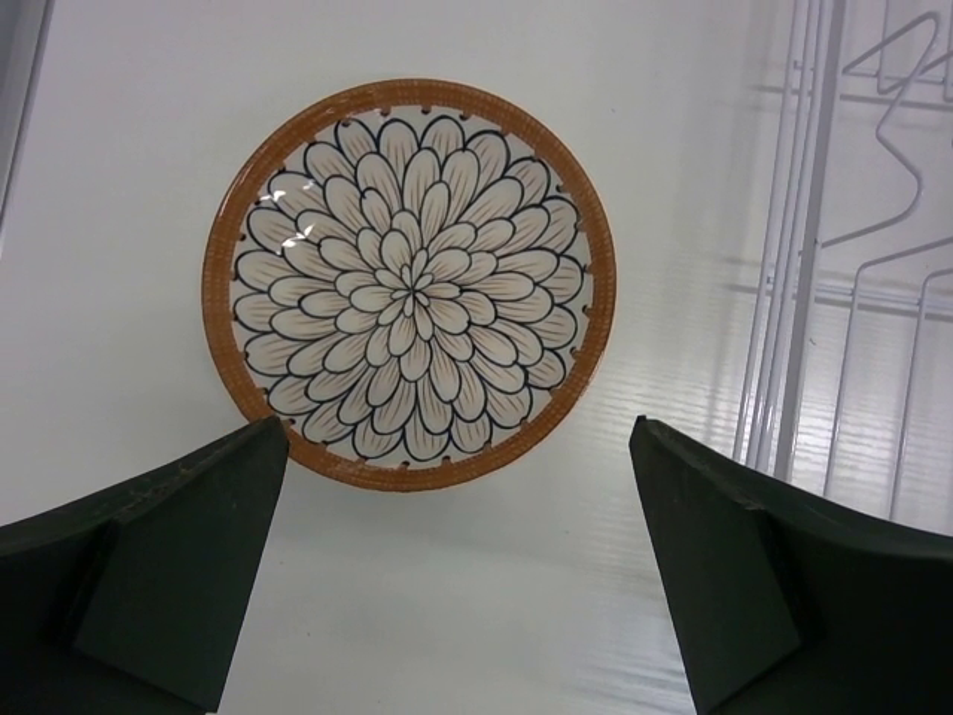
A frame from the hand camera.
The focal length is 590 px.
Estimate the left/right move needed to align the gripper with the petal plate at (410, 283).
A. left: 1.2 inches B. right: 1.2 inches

A

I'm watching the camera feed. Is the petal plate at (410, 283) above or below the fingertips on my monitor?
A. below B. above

B

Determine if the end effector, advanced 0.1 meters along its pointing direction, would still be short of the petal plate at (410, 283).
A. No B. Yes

B

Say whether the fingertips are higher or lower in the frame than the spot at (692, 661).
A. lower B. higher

B

